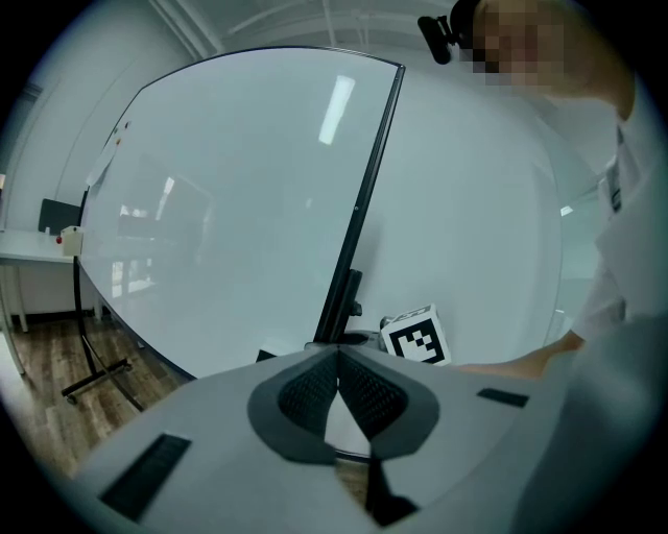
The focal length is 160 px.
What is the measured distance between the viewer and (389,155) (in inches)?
26.41

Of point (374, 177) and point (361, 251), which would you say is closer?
point (374, 177)

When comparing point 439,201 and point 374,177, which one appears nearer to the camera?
point 374,177

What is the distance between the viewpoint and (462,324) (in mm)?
596

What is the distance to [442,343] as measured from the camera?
14.8 cm

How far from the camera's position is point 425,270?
0.634 metres

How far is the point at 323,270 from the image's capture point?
2.294 feet

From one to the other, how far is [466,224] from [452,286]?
0.984ft

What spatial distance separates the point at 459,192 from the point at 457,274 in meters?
0.405

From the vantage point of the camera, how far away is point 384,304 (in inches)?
26.00

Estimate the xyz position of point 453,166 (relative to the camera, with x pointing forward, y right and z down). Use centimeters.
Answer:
(61.3, 61.0, -51.6)

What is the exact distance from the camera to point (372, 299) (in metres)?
0.670

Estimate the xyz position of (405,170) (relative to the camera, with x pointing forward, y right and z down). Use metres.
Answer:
(0.657, 0.344, -0.467)

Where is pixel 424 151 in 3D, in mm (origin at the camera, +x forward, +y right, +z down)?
(639, 461, -592)

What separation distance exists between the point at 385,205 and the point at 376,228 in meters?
0.118

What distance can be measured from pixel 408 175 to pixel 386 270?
0.472 metres

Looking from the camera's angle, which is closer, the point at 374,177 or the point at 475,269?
the point at 374,177

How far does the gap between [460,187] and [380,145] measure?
2.080 ft

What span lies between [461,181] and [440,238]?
0.339 meters

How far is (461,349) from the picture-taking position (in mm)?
594

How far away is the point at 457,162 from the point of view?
0.608 meters
